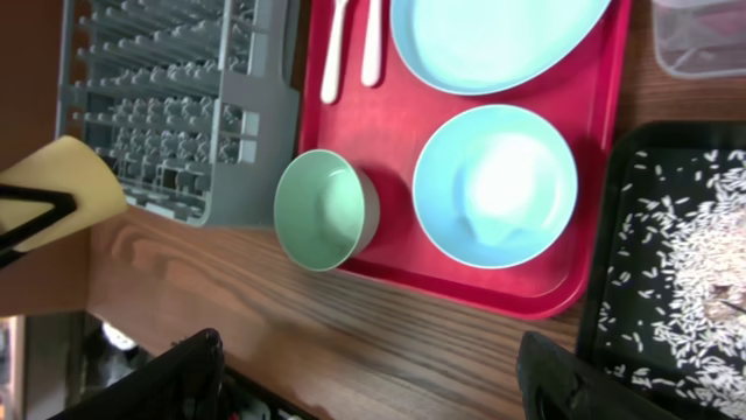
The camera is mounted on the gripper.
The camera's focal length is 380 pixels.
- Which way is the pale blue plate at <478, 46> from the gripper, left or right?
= right
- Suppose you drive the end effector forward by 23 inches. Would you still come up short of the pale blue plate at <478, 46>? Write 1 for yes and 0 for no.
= 0
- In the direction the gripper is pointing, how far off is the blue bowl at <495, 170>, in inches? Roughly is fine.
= 9
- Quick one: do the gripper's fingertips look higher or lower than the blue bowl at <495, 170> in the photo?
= lower
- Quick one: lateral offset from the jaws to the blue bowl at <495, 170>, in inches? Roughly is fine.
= 4 to the right
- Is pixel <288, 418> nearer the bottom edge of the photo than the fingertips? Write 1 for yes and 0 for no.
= 1
